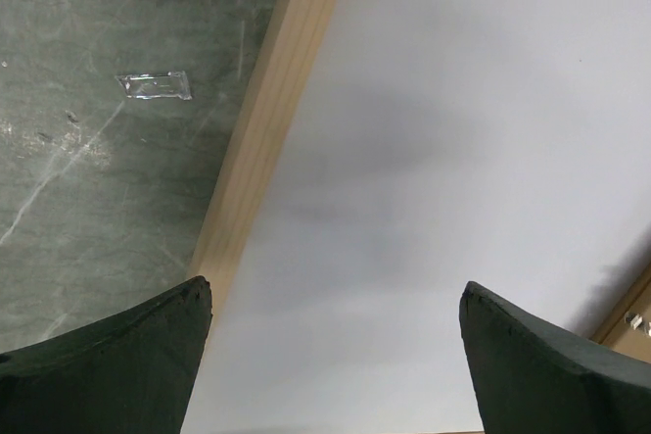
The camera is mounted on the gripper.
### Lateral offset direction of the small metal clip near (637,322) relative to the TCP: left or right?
Easy: right.

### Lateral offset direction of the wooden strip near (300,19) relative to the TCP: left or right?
Easy: left.

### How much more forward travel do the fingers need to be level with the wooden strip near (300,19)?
Estimated 6.8 cm.

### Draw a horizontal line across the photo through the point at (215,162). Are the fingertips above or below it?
The fingertips appear below the point at (215,162) in the photo.

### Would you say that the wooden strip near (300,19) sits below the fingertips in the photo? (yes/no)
No.

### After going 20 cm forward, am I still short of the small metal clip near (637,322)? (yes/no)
no

